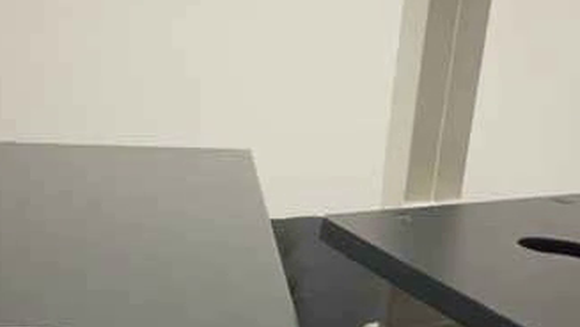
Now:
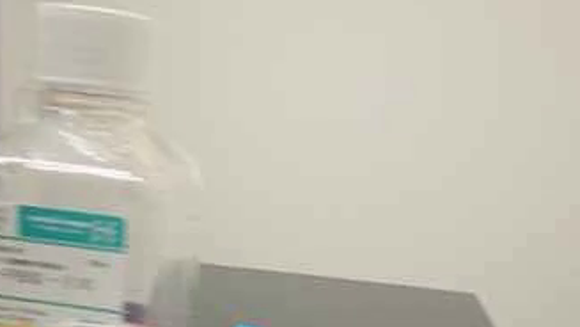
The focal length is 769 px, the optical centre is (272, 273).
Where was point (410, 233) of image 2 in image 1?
[206, 101]
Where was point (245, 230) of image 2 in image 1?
[27, 110]
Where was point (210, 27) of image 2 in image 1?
out of view
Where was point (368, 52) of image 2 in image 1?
out of view
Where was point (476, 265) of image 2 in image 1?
[275, 130]
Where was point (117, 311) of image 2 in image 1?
out of view
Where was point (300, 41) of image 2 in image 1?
out of view
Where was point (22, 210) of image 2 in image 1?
out of view
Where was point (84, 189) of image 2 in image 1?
out of view
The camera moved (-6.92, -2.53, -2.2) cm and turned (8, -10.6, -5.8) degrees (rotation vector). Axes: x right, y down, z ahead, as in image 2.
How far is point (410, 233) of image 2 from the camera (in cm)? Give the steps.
Match in image 1: (206, 101)
Lens distortion: small
Corrected for the turn = (206, 101) rotated by (-8, 10.6, 5.8) degrees = (361, 212)
Disparity in x = 361 - 410 = -49 px
Pixels from centre = 361 - 272 = 89 px
Depth = (focal length · move right - pixels from centre · move ahead) / disparity = (769 · (-6.92) - 89 · (-2.2)) / (-49) = (-5321.48 - (-195.8)) / (-49) = -5125.68 / (-49) = 104.6 cm
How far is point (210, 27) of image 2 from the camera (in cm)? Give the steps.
Match in image 1: out of view, so can't triangulate
Estimated depth ≈ 101.3 cm
